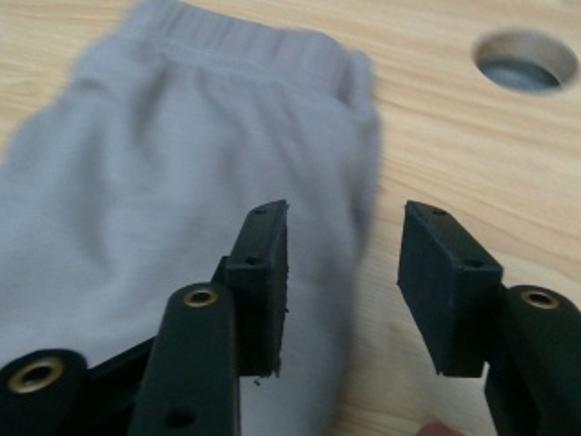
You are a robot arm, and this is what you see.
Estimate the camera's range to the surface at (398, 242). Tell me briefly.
14.9cm from the camera.

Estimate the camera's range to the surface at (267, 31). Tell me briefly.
22.3cm from the camera.

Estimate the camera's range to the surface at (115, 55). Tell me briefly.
21.4cm from the camera.

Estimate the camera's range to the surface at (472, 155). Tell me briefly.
16.7cm from the camera.

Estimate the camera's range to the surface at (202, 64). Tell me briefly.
21.4cm from the camera.

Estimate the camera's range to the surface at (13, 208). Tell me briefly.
15.2cm from the camera.

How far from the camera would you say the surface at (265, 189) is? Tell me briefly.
Close to 14.1cm.

